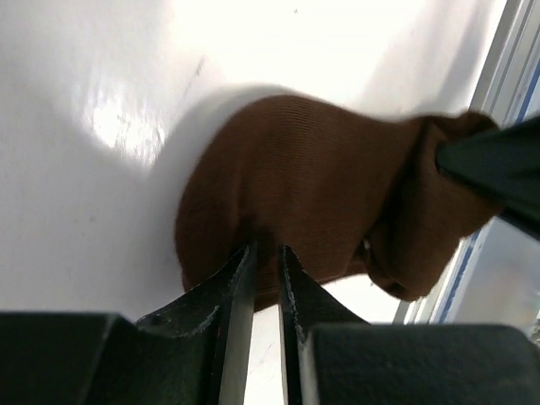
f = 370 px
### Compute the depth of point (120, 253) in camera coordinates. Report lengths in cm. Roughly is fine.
It's 12 cm away.

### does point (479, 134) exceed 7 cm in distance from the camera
yes

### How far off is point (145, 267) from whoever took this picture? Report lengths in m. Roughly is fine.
Maybe 0.13 m.

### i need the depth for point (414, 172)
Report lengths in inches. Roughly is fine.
About 7 in.

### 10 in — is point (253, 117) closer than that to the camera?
yes

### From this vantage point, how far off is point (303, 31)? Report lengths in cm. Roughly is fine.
It's 13 cm away.

